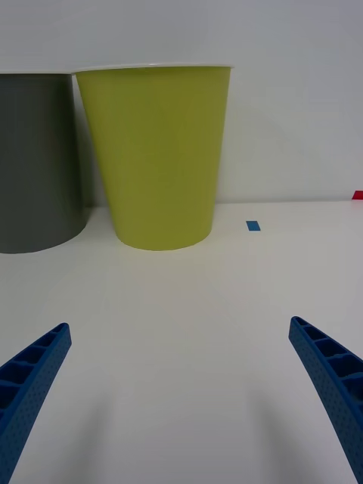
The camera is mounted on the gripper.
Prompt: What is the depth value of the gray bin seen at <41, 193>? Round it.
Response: Looks like 40 centimetres.

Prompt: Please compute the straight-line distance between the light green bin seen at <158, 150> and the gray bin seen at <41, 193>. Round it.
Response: Close to 18 centimetres.

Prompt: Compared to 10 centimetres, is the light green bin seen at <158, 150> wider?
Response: yes

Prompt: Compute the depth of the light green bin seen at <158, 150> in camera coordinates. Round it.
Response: The depth is 35 centimetres.

